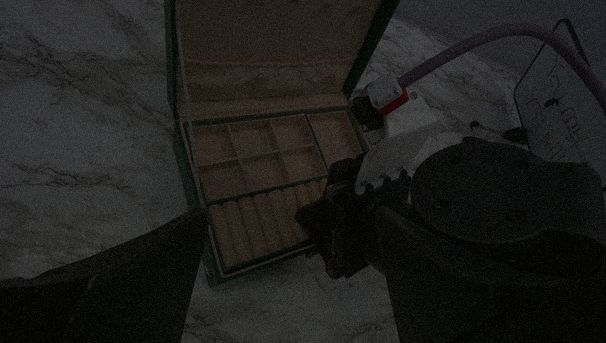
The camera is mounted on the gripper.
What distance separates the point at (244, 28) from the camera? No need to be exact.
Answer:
290 mm
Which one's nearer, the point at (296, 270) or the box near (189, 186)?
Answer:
the box near (189, 186)
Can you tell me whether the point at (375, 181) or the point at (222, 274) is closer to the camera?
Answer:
the point at (375, 181)
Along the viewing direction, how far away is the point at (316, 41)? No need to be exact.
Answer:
340 mm
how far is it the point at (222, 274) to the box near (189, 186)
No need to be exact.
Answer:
94 mm
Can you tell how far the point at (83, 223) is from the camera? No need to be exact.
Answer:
302 mm
